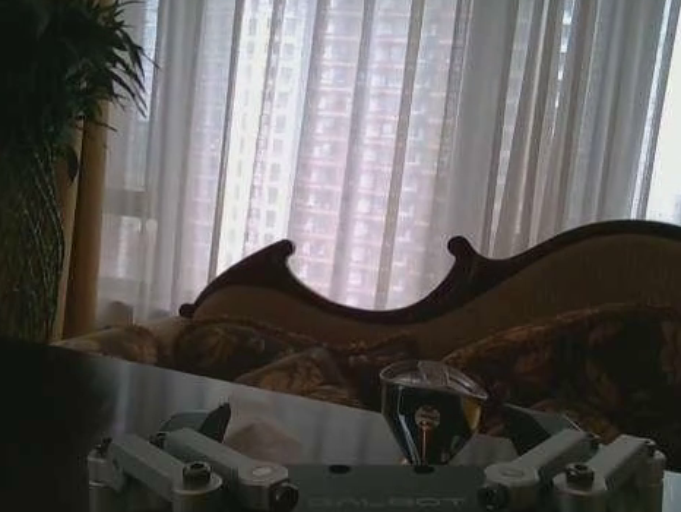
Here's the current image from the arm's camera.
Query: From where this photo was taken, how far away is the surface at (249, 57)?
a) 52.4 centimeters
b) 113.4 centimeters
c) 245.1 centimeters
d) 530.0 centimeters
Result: c
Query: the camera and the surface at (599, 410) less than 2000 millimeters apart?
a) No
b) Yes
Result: b
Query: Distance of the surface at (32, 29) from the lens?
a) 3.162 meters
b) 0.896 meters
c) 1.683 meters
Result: c
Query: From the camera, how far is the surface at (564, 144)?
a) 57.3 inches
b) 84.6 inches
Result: b
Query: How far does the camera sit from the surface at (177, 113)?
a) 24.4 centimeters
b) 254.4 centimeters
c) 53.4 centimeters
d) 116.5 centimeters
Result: b
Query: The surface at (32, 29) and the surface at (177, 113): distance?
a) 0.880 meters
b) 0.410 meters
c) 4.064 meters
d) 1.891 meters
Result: a
